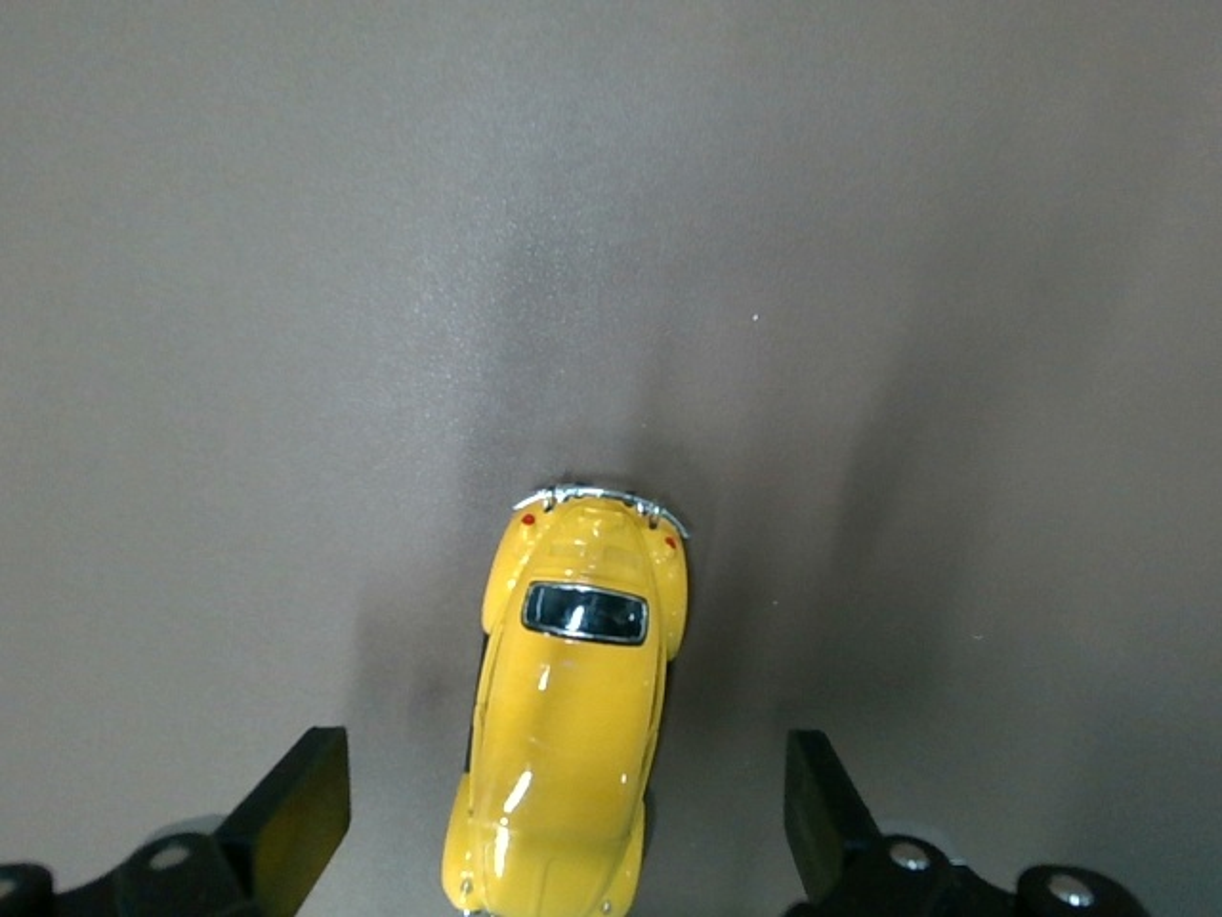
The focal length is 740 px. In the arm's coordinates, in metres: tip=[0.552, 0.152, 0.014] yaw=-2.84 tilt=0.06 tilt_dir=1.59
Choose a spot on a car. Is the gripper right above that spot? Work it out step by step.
Car: at (575, 709)
Spot straight below the gripper: (570, 746)
Gap right in the picture ≈ 0.002 m
Gap up in the picture ≈ 0.014 m
Picture right, in the arm's axes = (cos(yaw), sin(yaw)) = (cos(-2.84), sin(-2.84)) = (-0.955, -0.297)
Picture up, in the arm's axes = (-sin(yaw), cos(yaw)) = (0.297, -0.955)
Move = gap right * picture right + gap up * picture up = 0.002 * (-0.955, -0.297) + 0.014 * (0.297, -0.955) = (0.002, -0.014) m
Goal = tip + move = (0.552, 0.152) + (0.002, -0.014) = (0.554, 0.138) m
Length of the move = sqrt(0.002^2 + (-0.014)^2) = 0.014 m
Lined up (within 0.02 m)? 0.014 < 0.02, so yes
